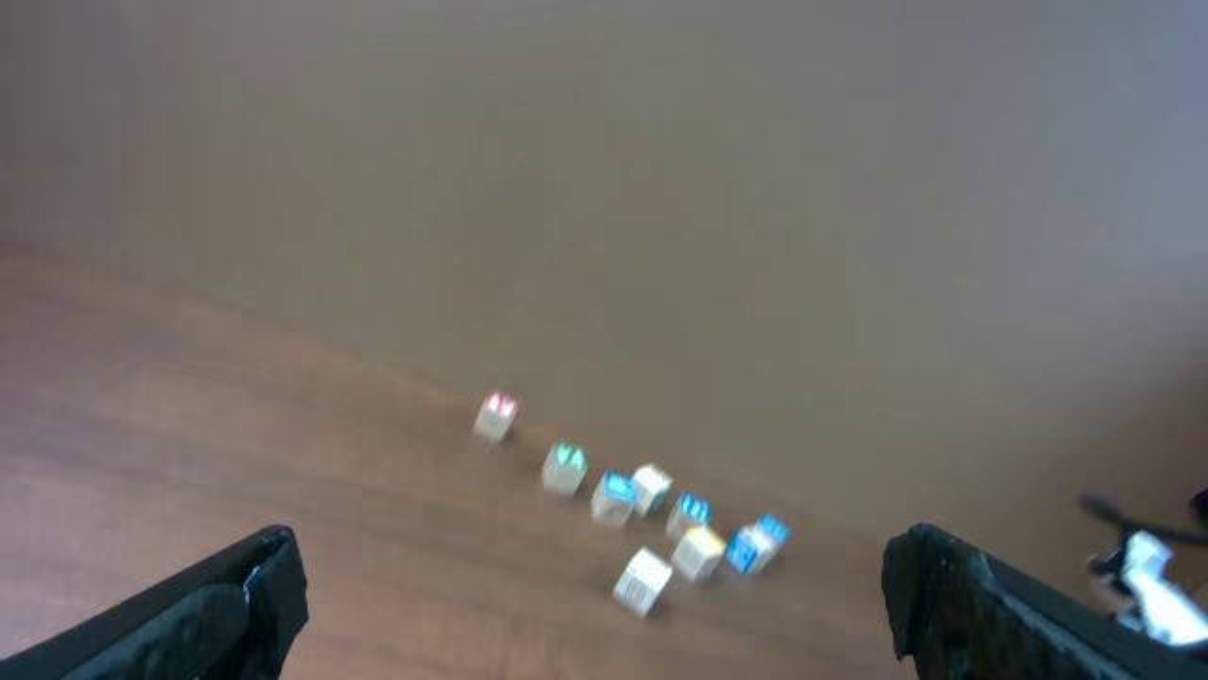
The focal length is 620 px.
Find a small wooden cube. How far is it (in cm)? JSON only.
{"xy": [497, 414], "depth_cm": 59.7}
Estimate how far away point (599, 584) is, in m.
0.48
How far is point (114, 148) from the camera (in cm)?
55.2
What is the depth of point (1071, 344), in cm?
68.0
